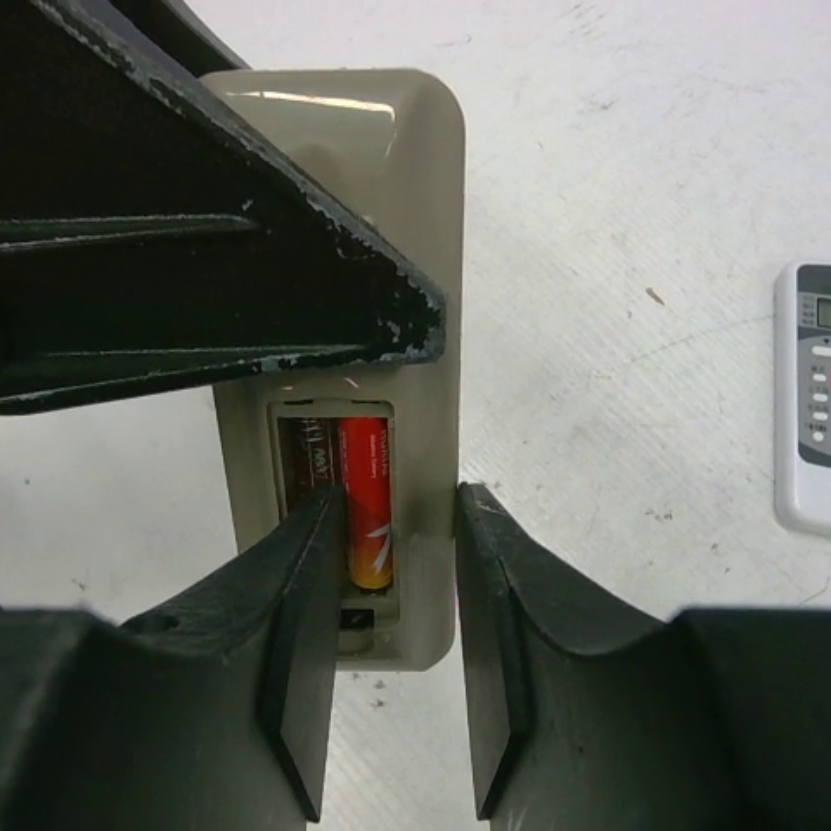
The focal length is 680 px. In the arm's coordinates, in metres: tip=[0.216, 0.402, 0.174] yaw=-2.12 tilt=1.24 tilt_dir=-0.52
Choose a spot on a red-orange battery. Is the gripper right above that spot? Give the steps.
Red-orange battery: at (366, 440)
Where the gripper would land: (400, 499)
Offset right in the picture ≈ -0.004 m
Offset up in the picture ≈ 0.007 m
Picture right, in the arm's axes = (cos(yaw), sin(yaw)) = (cos(-2.12), sin(-2.12)) = (-0.522, -0.853)
Picture up, in the arm's axes = (-sin(yaw), cos(yaw)) = (0.853, -0.522)
Move = offset right · picture right + offset up · picture up = -0.004 · (-0.522, -0.853) + 0.007 · (0.853, -0.522) = (0.008, 0.000) m
New position = tip + move = (0.216, 0.402) + (0.008, 0.000) = (0.224, 0.402) m
Length of the move = √(0.008² + 0.000²) = 0.008 m
Lined up (within 0.02 m)? 0.008 < 0.02, so yes
